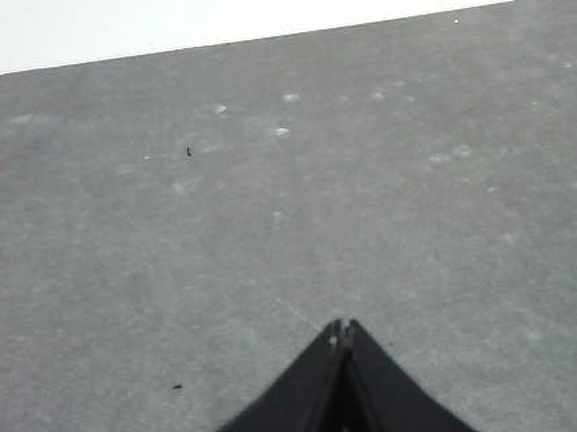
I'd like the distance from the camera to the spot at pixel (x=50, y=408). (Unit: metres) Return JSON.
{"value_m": 0.287}

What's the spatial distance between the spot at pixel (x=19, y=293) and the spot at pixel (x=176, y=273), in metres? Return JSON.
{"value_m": 0.089}

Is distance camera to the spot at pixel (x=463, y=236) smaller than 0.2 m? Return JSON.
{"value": false}

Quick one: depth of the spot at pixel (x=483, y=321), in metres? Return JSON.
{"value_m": 0.292}

